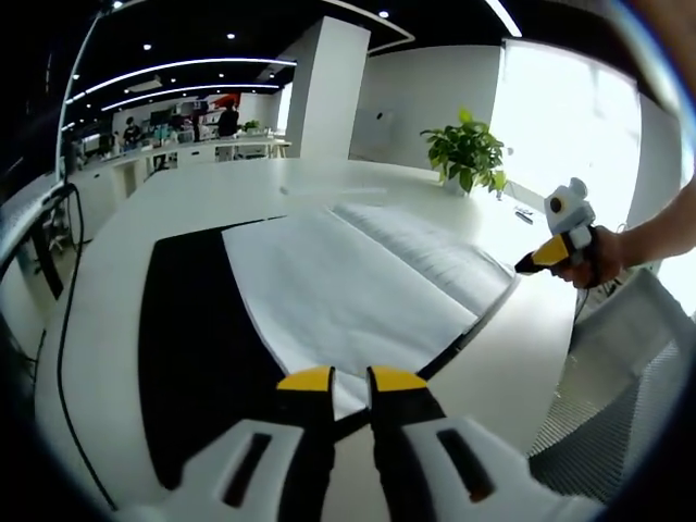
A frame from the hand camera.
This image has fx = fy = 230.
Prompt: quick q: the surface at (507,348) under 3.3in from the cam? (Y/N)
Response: N

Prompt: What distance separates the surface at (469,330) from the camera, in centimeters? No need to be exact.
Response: 20cm

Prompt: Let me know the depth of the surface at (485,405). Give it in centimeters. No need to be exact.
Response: 13cm

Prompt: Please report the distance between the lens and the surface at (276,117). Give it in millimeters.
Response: 5452mm

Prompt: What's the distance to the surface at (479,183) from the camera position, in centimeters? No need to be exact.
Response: 82cm

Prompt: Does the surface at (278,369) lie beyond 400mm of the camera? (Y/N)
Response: N

